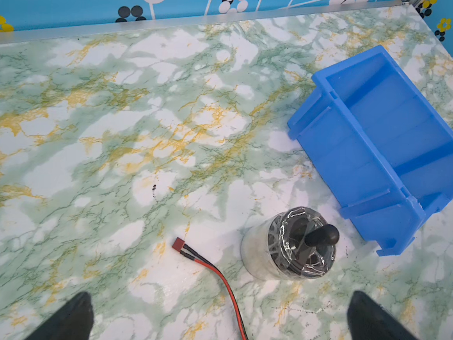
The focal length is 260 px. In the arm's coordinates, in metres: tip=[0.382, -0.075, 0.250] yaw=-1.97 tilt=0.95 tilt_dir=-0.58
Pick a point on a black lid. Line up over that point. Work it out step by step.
Black lid: pixel (289, 246)
Where the gripper would land: (163, 300)
Error right in the image ≈ 0.106 m
Error up in the image ≈ 0.042 m
Image right, in the arm's axes = (cos(yaw), sin(yaw)) = (cos(-1.97), sin(-1.97)) = (-0.389, -0.921)
Image up, in the arm's axes = (-sin(yaw), cos(yaw)) = (0.921, -0.389)
Move = error right × image right + error up × image up = 0.106 × (-0.389, -0.921) + 0.042 × (0.921, -0.389) = (-0.003, -0.114) m
Target = tip + move = (0.382, -0.075) + (-0.003, -0.114) = (0.379, -0.189) m
Distance to move = √((-0.003)² + (-0.114)²) = 0.114 m
Lined up to begin with (within 0.02 m)? 0.114 ≥ 0.02, so no
